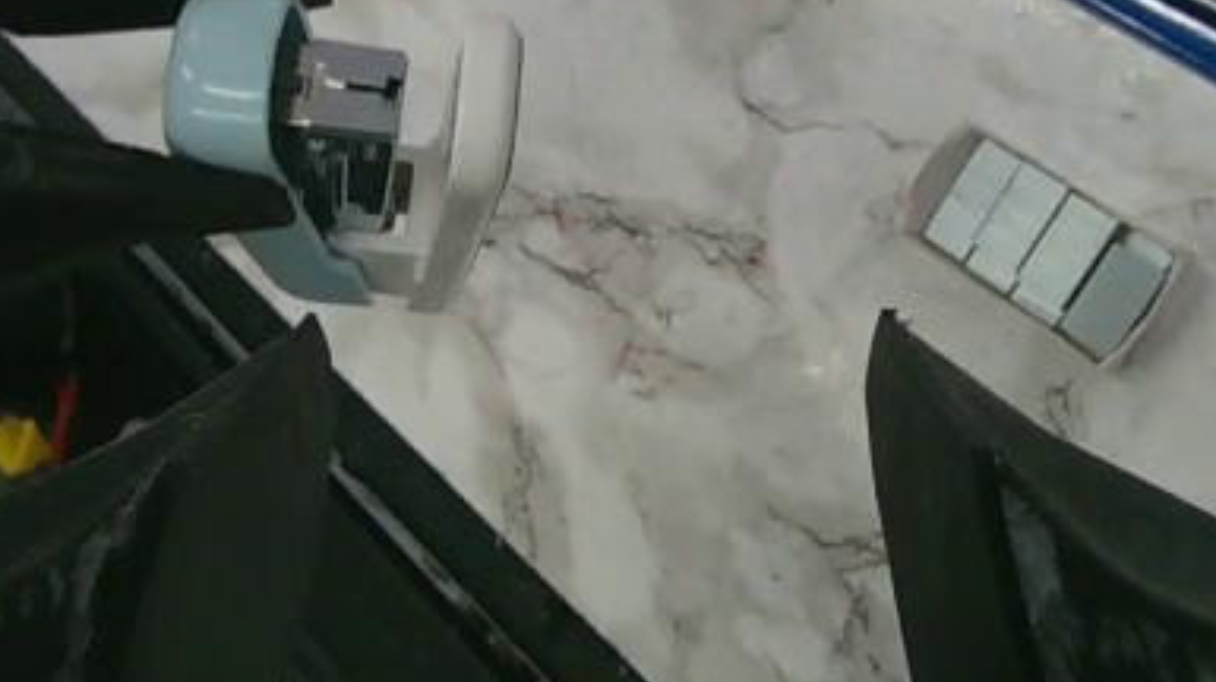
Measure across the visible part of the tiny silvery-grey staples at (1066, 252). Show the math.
Real size ≈ 2.7 cm
Endpoints: (1028, 312), (1097, 206)
Size in the image = sqrt((1097 - 1028)^2 + (312 - 206)^2) = 126 px
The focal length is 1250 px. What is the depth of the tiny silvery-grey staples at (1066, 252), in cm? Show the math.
Distance from the camera = focal length * real size / size in the image = 1250 * 2.7 / 126 = 26.8 cm
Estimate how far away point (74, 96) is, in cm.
54.8
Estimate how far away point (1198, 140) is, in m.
0.264
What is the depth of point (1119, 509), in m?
0.090
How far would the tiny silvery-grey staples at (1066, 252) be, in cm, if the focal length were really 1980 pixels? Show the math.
Distance from the camera = focal length * real size / size in the image = 1980 * 2.7 / 126 = 42.4 cm
